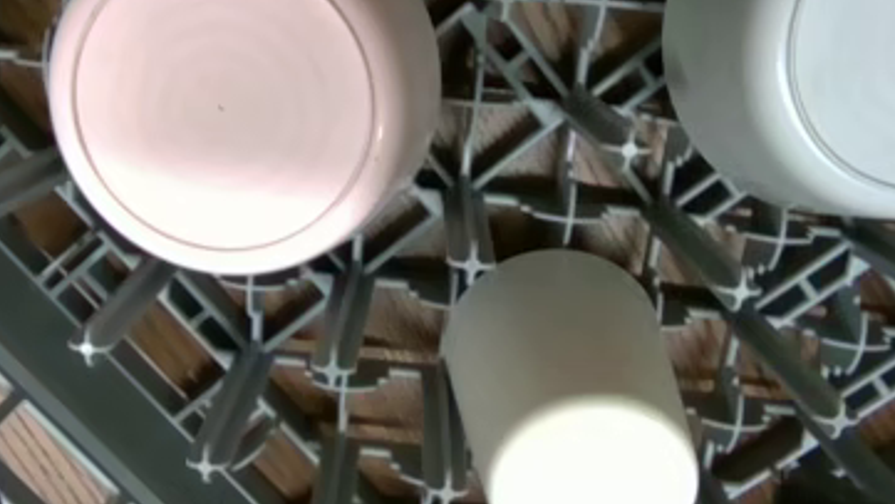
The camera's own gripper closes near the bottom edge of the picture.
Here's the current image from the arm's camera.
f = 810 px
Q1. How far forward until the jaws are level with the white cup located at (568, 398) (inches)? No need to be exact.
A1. About 4 in.

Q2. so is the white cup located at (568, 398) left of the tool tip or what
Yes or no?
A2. no

